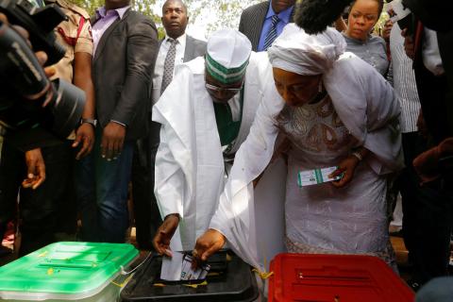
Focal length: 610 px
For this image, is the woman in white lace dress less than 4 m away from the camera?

Yes

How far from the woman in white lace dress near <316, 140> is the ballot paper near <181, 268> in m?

0.73 m

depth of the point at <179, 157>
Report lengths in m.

2.46 m

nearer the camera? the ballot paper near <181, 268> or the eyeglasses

The ballot paper

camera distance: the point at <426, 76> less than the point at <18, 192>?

Yes

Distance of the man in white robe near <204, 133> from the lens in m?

2.57 m

